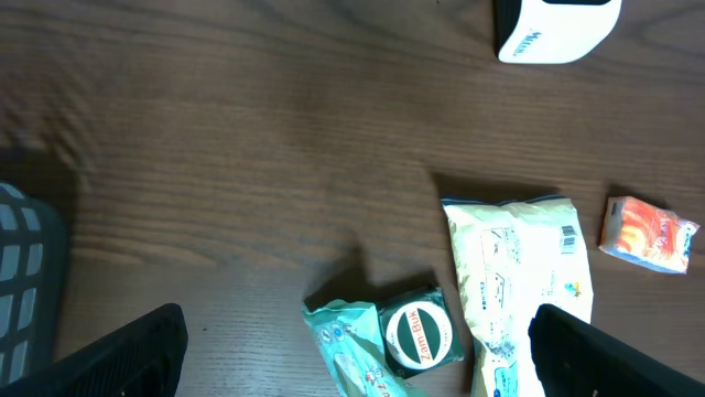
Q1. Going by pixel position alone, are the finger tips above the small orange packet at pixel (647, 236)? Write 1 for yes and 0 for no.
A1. 0

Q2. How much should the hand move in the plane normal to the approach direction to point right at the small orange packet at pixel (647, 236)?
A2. right by 25.9 centimetres, down by 9.6 centimetres

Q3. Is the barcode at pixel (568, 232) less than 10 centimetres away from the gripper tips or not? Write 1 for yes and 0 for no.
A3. 0

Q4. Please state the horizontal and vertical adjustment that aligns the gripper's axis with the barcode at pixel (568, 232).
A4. right by 17.7 centimetres, down by 8.2 centimetres

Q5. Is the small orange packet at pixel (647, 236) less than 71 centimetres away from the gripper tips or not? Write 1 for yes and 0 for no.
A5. 1

